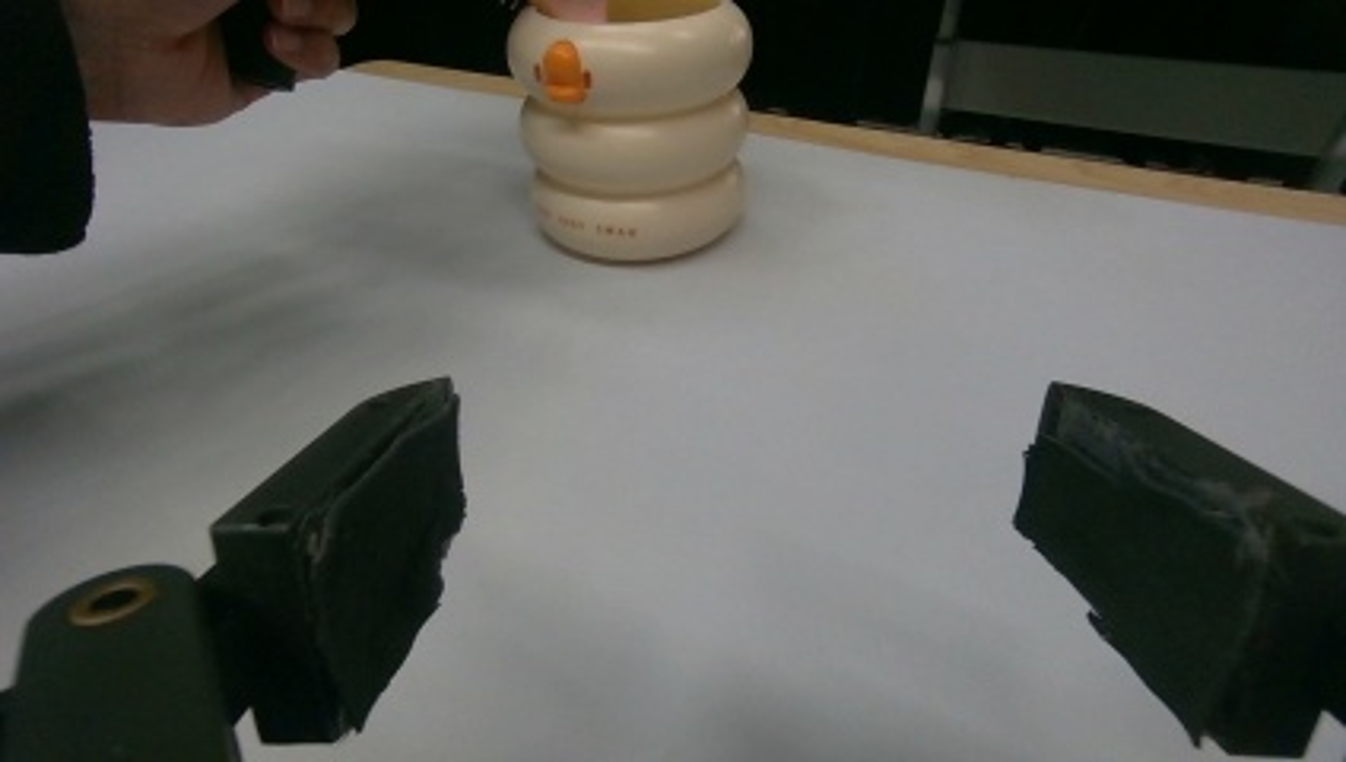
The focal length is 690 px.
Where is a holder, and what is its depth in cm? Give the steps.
Position in the image: (636, 134)
Endpoints: (522, 131), (744, 131)
Apparent size = 744 - 522 = 222 px
Actual size ≈ 9.4 cm
Distance from the camera = focal length · actual size / apparent size = 690 · 9.4 / 222 = 29.2 cm
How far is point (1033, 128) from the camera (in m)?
1.552
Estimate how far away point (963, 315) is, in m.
0.275
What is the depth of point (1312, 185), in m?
1.331
